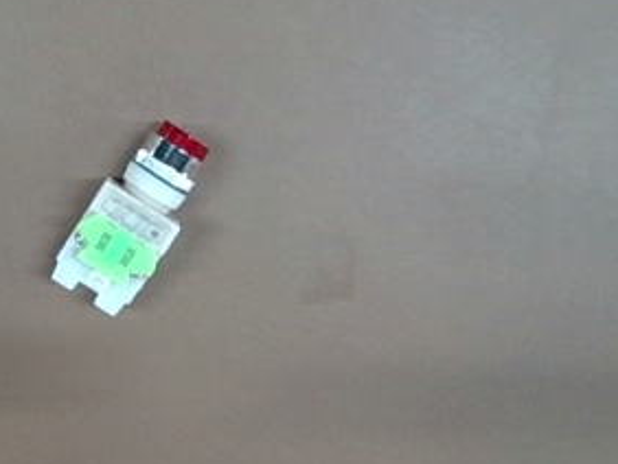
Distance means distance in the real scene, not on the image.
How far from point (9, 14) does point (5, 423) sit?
0.183 m

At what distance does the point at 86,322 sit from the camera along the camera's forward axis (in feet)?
1.227

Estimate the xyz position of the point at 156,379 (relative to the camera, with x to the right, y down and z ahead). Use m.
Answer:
(-0.070, 0.068, 0.384)

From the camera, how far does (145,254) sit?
0.350 metres

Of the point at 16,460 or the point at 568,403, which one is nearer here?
the point at 16,460

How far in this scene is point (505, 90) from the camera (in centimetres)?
40.1

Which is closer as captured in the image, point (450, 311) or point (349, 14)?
point (349, 14)

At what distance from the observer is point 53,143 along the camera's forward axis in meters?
0.361

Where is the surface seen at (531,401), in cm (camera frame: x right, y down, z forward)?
(10.5, 8.2, 42.4)

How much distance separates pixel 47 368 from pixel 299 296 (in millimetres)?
120

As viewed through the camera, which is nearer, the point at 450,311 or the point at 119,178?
the point at 119,178

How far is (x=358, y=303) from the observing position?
399mm

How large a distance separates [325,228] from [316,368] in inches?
2.60

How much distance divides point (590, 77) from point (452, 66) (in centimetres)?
6.4

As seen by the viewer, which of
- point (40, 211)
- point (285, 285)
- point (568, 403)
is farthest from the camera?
point (568, 403)

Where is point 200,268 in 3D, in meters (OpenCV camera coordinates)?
(-0.050, 0.016, 0.382)

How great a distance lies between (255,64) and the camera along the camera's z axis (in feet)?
1.231

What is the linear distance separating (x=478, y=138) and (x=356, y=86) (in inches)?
2.42

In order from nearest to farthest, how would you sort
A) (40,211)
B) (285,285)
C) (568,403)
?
(40,211) < (285,285) < (568,403)

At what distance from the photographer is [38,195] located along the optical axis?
36.2cm

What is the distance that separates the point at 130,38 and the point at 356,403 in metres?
0.197

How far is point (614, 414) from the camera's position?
1.425 feet

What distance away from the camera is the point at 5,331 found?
0.366m
